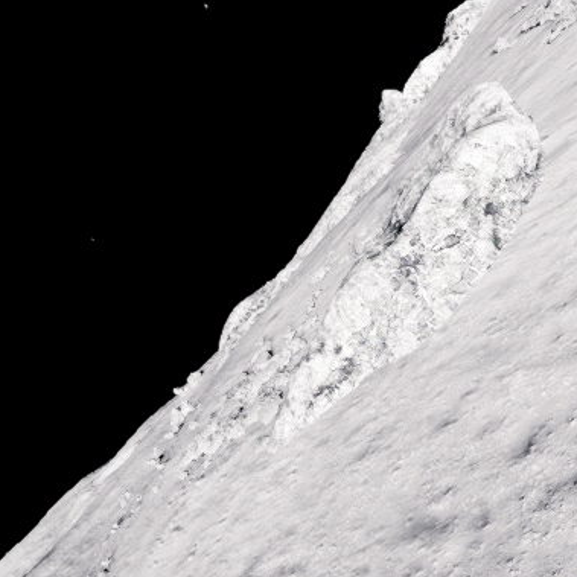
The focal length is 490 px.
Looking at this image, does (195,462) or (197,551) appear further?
(195,462)

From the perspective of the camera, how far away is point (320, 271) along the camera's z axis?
2233 cm

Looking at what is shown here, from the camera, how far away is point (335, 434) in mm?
12769

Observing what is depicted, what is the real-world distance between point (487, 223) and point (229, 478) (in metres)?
11.1

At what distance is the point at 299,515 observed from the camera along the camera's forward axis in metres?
11.1

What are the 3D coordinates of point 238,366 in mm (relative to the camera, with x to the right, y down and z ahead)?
(-2536, 4018, 24325)

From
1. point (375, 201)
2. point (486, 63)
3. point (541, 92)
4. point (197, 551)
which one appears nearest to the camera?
point (197, 551)

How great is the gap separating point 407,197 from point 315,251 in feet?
42.7

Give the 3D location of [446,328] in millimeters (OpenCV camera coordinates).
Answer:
(4111, 1084, 12628)

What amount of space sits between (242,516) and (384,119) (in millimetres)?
34721

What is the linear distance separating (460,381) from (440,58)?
31.9 meters

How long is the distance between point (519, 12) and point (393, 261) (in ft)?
72.4

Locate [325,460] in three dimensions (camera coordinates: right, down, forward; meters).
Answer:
(0.96, 4.51, 12.18)

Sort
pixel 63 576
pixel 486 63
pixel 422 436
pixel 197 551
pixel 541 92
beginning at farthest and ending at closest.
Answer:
pixel 63 576
pixel 486 63
pixel 541 92
pixel 197 551
pixel 422 436

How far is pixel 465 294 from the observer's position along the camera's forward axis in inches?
516

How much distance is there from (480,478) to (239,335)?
84.7 feet

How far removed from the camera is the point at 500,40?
26.0 metres

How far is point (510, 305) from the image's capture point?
1142cm

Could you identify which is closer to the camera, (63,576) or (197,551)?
(197,551)

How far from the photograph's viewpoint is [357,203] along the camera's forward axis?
91.9 feet

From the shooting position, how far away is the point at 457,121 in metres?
19.4

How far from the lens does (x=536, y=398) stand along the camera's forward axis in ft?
27.7

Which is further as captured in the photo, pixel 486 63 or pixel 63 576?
pixel 63 576
